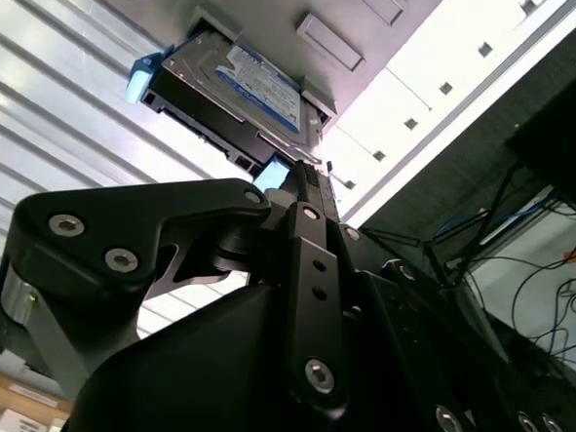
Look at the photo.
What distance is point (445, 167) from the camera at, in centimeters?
That's 124.5 cm.
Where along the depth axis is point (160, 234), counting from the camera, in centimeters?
Point (160, 234) sits about 8.5 cm away.
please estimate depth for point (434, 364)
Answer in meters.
0.079 m, roughly.
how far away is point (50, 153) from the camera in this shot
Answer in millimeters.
That's 361 mm.
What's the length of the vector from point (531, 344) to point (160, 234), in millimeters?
Approximately 1771 mm.
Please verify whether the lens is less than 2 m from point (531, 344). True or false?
True
